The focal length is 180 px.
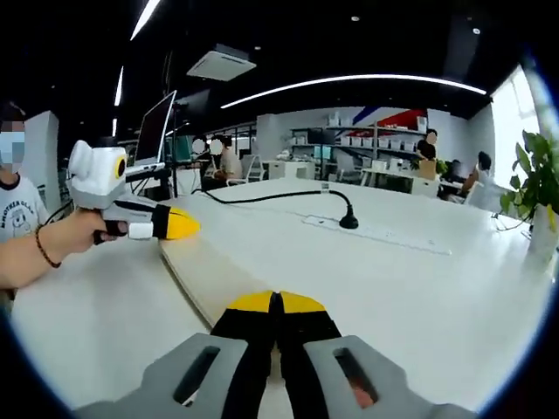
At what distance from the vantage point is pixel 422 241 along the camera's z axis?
0.248m

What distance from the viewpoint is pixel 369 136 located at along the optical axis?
13.249 feet

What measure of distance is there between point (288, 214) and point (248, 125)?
18.496 ft

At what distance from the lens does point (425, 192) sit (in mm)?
1836

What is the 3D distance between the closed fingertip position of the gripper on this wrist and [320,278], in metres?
0.070

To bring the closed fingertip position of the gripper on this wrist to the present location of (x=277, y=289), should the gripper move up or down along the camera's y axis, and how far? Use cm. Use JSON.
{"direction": "down", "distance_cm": 2.4}

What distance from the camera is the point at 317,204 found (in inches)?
18.87

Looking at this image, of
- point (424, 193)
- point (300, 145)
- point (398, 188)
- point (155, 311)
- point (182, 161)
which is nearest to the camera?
point (155, 311)

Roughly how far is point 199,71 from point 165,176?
2997mm

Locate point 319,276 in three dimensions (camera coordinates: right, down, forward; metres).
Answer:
(0.046, 0.074, 0.190)

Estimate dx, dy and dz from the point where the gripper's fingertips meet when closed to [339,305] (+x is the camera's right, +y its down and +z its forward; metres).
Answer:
(0.045, 0.032, 0.017)

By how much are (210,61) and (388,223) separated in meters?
3.205

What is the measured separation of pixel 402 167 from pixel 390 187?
0.855m

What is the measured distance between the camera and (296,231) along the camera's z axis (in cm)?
30.9

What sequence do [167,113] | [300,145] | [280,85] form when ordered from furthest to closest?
[300,145] > [280,85] > [167,113]

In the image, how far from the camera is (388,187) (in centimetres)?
304.1

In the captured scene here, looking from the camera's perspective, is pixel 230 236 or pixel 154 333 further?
pixel 230 236

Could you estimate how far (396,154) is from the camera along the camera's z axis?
3.667 meters

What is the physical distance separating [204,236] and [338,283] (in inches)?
8.57

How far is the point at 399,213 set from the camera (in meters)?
0.406

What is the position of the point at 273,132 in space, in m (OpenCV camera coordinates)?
(-0.092, -2.276, 5.126)

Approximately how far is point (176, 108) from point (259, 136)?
157.36 inches

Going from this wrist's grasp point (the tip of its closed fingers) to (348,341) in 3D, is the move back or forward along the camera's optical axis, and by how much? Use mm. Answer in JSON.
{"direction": "back", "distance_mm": 75}

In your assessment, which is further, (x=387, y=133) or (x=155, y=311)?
(x=387, y=133)

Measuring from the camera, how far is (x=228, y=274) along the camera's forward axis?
14.2cm

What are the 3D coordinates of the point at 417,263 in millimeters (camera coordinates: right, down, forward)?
(194, 74, 191)

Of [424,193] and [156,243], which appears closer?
[156,243]
